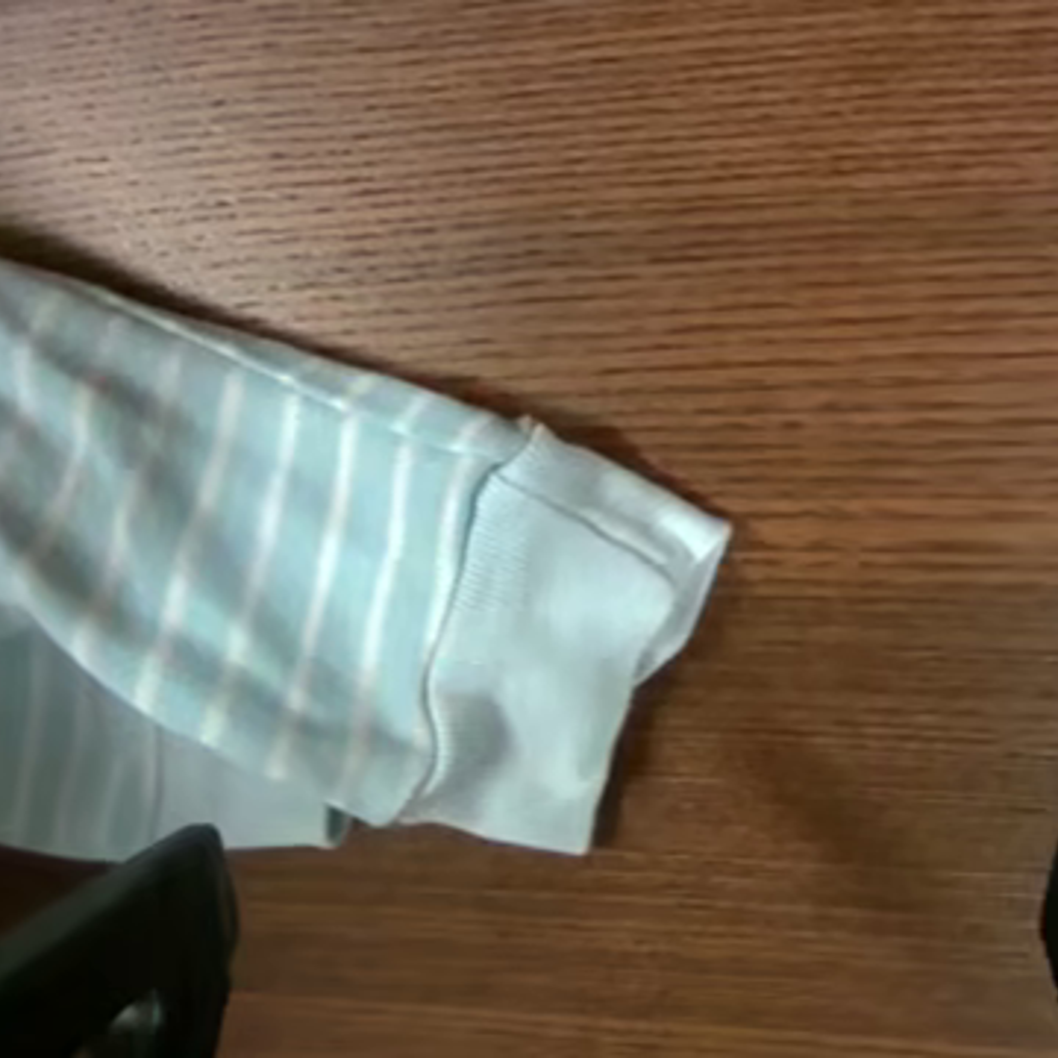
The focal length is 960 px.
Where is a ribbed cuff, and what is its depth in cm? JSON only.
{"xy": [595, 553], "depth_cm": 15.6}
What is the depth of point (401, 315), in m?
0.155
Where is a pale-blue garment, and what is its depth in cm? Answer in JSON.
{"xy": [171, 583], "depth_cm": 16.7}
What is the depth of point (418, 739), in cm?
16.3
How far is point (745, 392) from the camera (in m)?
0.150
